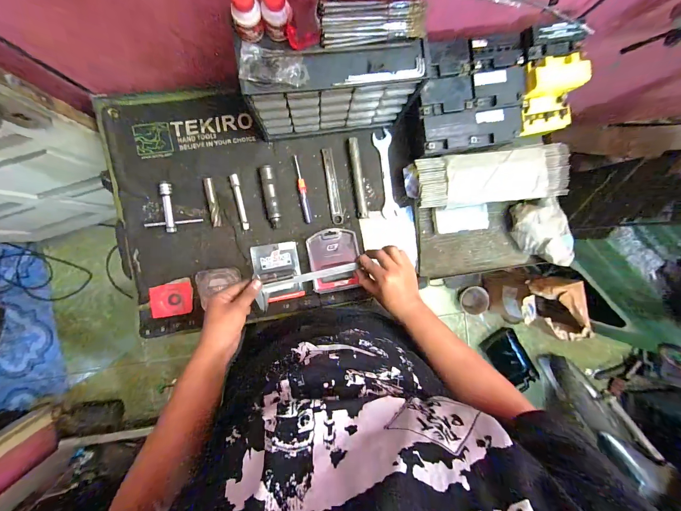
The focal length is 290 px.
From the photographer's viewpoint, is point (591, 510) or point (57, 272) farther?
point (57, 272)

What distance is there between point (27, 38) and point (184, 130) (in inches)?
9.36

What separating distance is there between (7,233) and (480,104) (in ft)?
5.12

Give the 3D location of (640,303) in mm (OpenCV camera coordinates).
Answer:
(1037, 167, 1006)

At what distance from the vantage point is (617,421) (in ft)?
4.04

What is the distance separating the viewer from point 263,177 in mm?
622

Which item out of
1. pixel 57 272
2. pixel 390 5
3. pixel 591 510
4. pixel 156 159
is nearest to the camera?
pixel 390 5

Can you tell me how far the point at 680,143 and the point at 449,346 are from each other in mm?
1785

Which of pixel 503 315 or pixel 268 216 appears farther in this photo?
pixel 503 315

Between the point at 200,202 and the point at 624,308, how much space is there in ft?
4.84

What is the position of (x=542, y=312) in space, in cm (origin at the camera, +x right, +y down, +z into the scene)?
(92.0, 25.9, 132.4)

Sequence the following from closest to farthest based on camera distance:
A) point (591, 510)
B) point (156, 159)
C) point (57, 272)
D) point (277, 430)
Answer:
point (277, 430), point (156, 159), point (591, 510), point (57, 272)

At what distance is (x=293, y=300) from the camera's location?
65.9 centimetres

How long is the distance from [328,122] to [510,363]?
152.5cm

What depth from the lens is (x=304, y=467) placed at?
242 mm

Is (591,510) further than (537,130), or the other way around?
(591,510)

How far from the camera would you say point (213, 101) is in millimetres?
618

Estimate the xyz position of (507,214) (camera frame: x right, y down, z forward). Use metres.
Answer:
(0.398, -0.098, 0.691)

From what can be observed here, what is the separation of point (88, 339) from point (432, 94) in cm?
167.6

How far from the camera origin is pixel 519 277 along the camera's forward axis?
1.28 meters

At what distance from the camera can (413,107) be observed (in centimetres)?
58.5

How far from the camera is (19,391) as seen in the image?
52.63 inches

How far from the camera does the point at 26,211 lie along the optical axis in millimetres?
965
